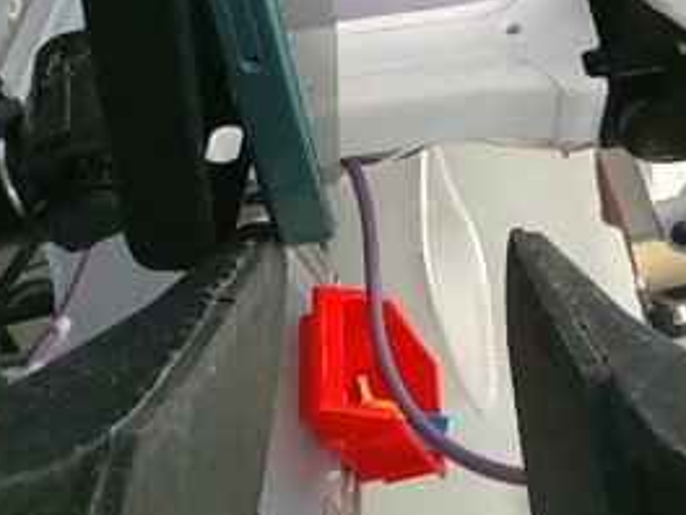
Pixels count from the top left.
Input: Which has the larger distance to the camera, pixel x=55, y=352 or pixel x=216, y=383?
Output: pixel x=55, y=352
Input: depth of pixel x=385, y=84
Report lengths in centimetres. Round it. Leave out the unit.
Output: 43
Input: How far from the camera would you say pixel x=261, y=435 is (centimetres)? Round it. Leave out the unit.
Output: 13
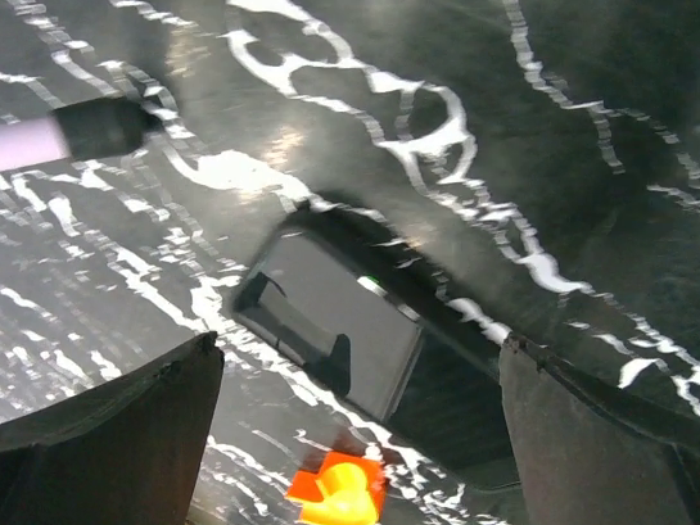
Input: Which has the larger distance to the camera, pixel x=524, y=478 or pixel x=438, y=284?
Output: pixel x=438, y=284
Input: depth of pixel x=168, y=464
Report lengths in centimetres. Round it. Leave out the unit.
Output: 11
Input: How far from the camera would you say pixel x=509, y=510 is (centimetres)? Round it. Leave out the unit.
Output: 25
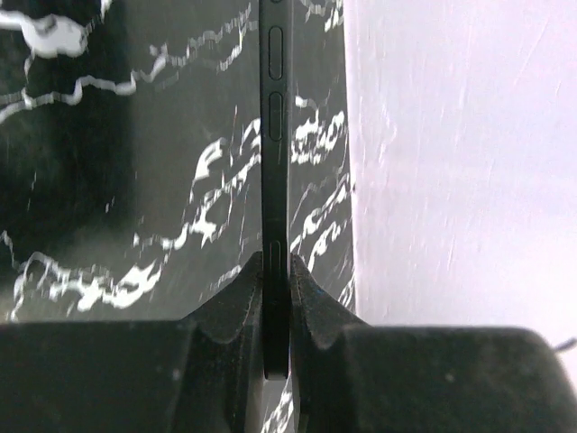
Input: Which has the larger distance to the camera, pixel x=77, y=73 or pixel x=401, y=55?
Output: pixel x=401, y=55
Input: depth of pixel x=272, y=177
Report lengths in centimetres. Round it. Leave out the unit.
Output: 10
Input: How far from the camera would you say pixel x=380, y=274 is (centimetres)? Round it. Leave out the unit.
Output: 47
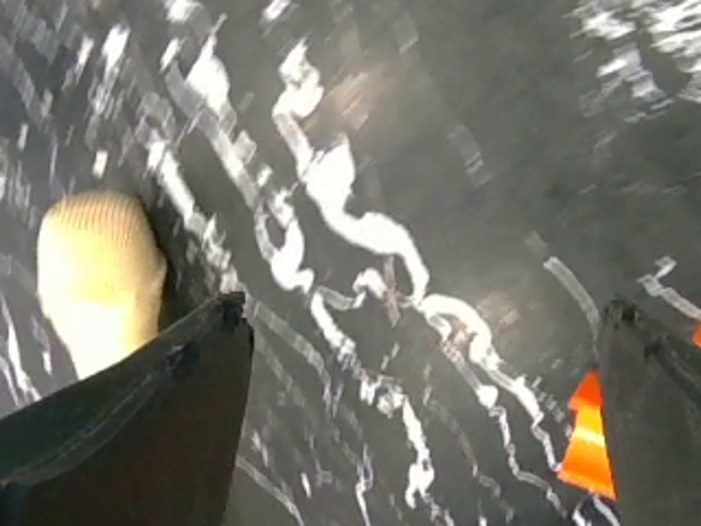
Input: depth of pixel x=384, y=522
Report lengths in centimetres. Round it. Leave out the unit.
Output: 37
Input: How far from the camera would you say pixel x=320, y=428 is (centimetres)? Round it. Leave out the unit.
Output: 37
